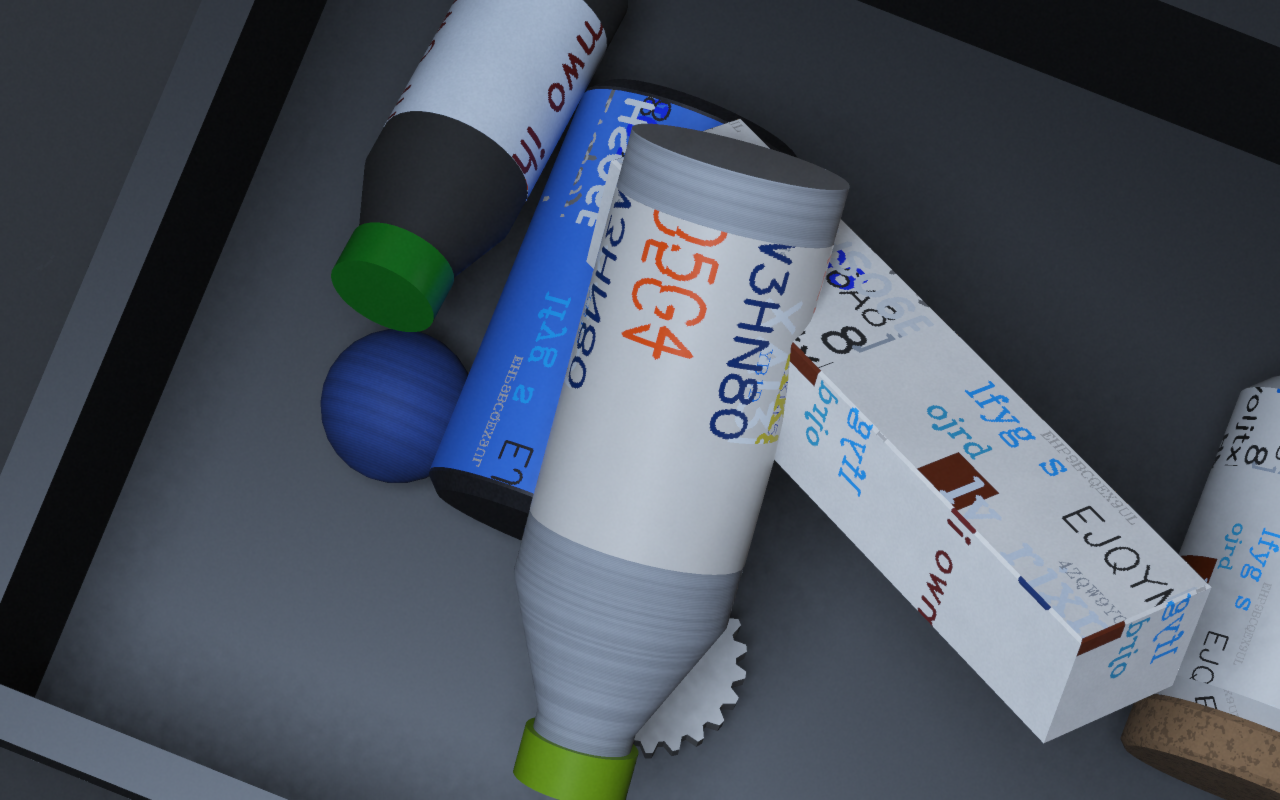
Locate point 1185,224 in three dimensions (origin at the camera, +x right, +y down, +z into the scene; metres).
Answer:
(0.155, -0.050, 1.253)

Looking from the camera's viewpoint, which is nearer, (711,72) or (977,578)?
(977,578)

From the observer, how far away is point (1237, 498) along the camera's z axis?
3.876 feet

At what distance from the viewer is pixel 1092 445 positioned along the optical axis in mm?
1243

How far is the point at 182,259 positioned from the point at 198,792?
0.517ft

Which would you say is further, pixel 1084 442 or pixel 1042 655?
pixel 1084 442

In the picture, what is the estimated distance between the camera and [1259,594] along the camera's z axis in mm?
1167

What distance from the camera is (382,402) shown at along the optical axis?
120.0cm

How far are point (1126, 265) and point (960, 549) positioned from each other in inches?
8.31

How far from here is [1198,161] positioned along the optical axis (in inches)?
49.43

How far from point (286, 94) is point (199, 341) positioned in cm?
7.5

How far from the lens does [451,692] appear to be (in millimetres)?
1231

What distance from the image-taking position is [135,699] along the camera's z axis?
123.0 cm

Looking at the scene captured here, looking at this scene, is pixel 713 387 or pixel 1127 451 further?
pixel 1127 451

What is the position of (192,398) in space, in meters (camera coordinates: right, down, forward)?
(-0.126, 0.000, 1.243)

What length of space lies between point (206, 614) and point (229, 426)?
0.053 m

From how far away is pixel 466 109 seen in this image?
1172 millimetres
